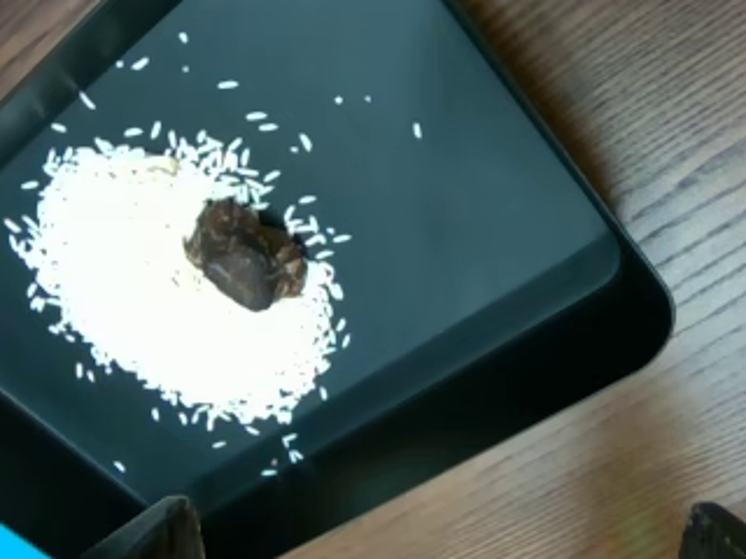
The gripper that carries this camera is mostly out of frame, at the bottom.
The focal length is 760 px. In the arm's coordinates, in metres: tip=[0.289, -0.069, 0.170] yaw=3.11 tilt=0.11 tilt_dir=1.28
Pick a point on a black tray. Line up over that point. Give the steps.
Black tray: at (497, 350)
Going straight down, the gripper lands at: (455, 95)
Error right in the image ≈ 0.018 m
Error up in the image ≈ -0.101 m
Image right, in the arm's axes = (cos(yaw), sin(yaw)) = (cos(3.11), sin(3.11)) = (-1.000, 0.032)
Image up, in the arm's axes = (-sin(yaw), cos(yaw)) = (-0.032, -1.000)
Move = error right × image right + error up × image up = 0.018 × (-1.000, 0.032) + (-0.101) × (-0.032, -1.000) = (-0.015, 0.102) m
Target = tip + move = (0.289, -0.069) + (-0.015, 0.102) = (0.274, 0.033) m
Distance to move = √((-0.015)² + 0.102²) = 0.103 m
Already lined up (within 0.02 m)? 0.103 ≥ 0.02, so no
